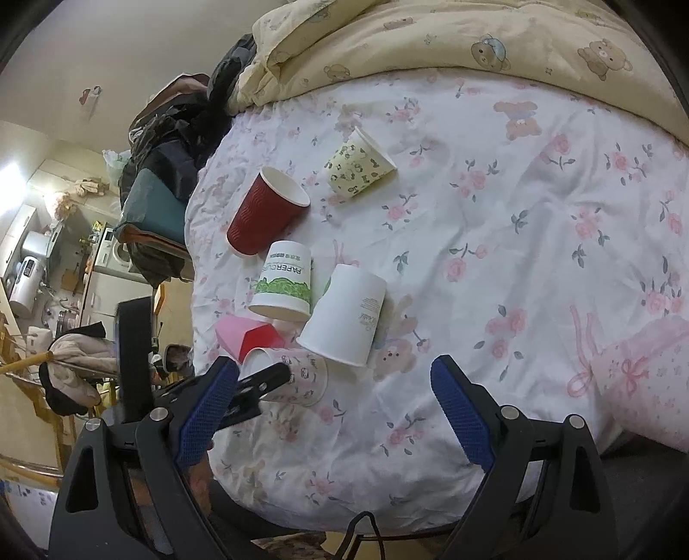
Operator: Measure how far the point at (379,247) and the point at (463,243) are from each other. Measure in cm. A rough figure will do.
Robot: 9
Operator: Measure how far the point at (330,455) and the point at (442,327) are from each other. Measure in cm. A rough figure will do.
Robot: 17
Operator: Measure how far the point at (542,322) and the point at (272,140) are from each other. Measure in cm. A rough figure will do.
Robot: 57
